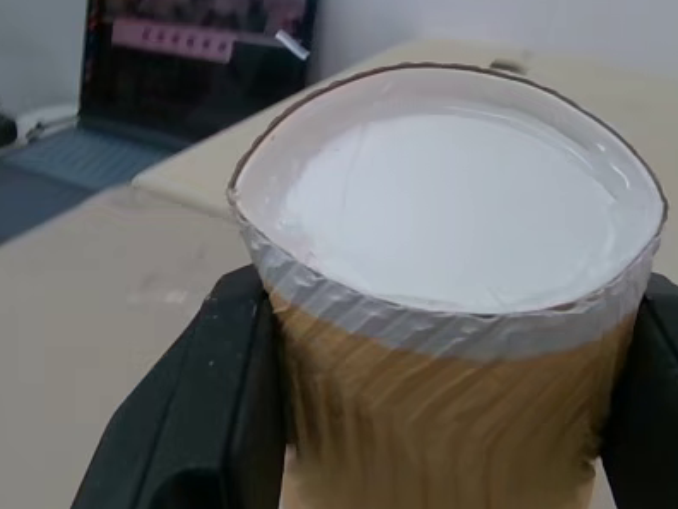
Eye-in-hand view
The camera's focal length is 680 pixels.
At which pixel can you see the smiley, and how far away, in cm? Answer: This photo doesn't show any smiley.
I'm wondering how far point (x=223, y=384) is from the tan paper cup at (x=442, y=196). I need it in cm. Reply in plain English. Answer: Around 3.3 centimetres.
